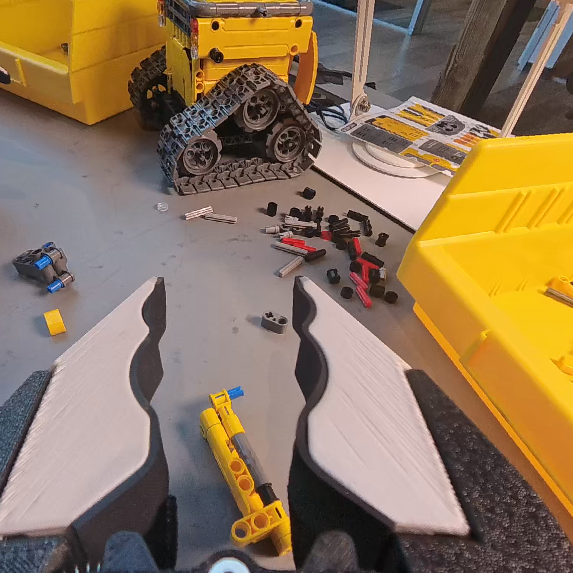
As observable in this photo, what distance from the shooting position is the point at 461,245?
9.44 inches

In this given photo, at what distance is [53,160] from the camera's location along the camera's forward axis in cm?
32.9

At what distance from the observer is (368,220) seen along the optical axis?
1.072ft

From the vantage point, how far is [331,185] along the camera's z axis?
367mm

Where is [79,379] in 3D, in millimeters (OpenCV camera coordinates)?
(-46, 21, 83)

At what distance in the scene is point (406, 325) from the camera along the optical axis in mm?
258

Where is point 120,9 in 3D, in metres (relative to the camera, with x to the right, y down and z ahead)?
(-0.143, -0.232, 0.348)

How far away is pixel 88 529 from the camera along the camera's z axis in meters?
0.06

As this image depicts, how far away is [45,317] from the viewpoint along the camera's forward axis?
0.668ft

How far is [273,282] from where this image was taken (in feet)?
0.87

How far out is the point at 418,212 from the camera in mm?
349
